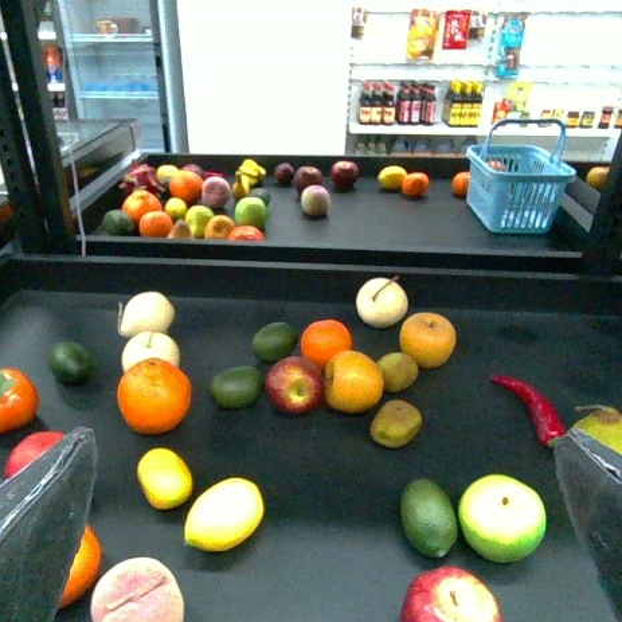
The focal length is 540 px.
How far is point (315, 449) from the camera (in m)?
0.708
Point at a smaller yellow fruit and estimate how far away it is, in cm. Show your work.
Location: (164, 477)
Endpoints: (150, 449), (179, 505)
Apparent size = sqrt((179 - 150)^2 + (505 - 449)^2) = 63 px
Real size ≈ 7.6 cm
Depth = focal length * real size / apparent size = 540 * 7.6 / 63 = 65.1 cm
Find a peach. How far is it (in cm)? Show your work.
Location: (139, 599)
Endpoints: (92, 601), (183, 601)
Apparent size = 183 - 92 = 91 px
Real size ≈ 7.8 cm
Depth = focal length * real size / apparent size = 540 * 7.8 / 91 = 46.3 cm
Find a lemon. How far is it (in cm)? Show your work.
Location: (225, 512)
Endpoints: (194, 547), (255, 485)
Apparent size = sqrt((255 - 194)^2 + (547 - 485)^2) = 87 px
Real size ≈ 9.0 cm
Depth = focal length * real size / apparent size = 540 * 9.0 / 87 = 55.9 cm
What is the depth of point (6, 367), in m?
0.862
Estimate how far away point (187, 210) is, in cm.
156.6
